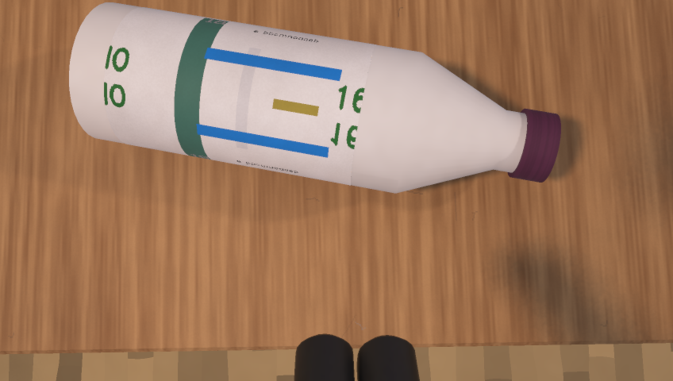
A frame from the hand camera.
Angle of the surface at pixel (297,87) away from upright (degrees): 89 deg
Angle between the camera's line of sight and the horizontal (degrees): 83 deg
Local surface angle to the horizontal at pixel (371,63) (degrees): 30 deg
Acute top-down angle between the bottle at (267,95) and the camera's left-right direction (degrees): 11 deg
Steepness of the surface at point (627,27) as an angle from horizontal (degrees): 0 deg
